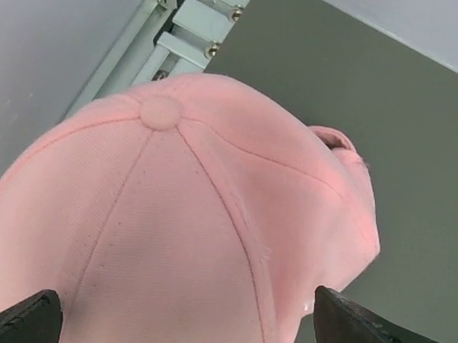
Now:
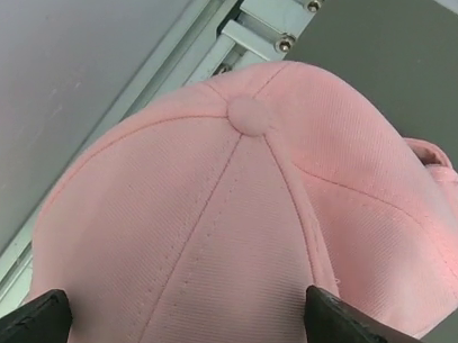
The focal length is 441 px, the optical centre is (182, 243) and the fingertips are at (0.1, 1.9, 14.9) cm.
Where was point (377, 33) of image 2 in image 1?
[288, 36]
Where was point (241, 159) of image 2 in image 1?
[153, 151]
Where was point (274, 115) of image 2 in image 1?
[184, 110]
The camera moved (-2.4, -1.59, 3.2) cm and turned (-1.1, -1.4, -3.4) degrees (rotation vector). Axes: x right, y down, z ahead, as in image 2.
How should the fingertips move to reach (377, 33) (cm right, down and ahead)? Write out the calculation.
Match in image 1: (288, 36)
Lens distortion: small
Corrected for the turn = (288, 36) rotated by (1.1, 1.4, 3.4) degrees = (313, 31)
Disparity in x = 313 - 377 = -64 px
Pixels from centre = 313 - 182 = 131 px
Depth = (focal length * move right - pixels from centre * move ahead) / disparity = (441 * (-2.4) - 131 * 3.2) / (-64) = (-1058.4 - 419.2) / (-64) = -1477.6 / (-64) = 23.1 cm
Right of the camera ≈ 10.4 cm
Down from the camera ≈ -11.2 cm
From the fingertips = (right, down, depth) - fingertips = (10.4, -11.2, 23.1) - (0.1, 1.9, 14.9) = (10.3, -13.1, 8.2) cm
Between the fingers? no
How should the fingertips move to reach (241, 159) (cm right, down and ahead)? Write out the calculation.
Match in image 1: (153, 151)
Lens distortion: small
Corrected for the turn = (153, 151) rotated by (1.1, 1.4, 3.4) degrees = (169, 141)
Disparity in x = 169 - 241 = -72 px
Pixels from centre = 169 - 182 = -13 px
Depth = (focal length * move right - pixels from centre * move ahead) / disparity = (441 * (-2.4) - (-13) * 3.2) / (-72) = (-1058.4 - (-41.6)) / (-72) = -1016.8 / (-72) = 14.1 cm
Right of the camera = (x - centre x) * depth / focal length = (241 - 182) * 14.1 / 441 = 1.9 cm
Down from the camera = (y - centre y) * depth / focal length = (159 - 243) * 14.1 / 441 = -2.7 cm
From the fingertips = (right, down, depth) - fingertips = (1.9, -2.7, 14.1) - (0.1, 1.9, 14.9) = (1.8, -4.6, -0.8) cm
Between the fingers? no
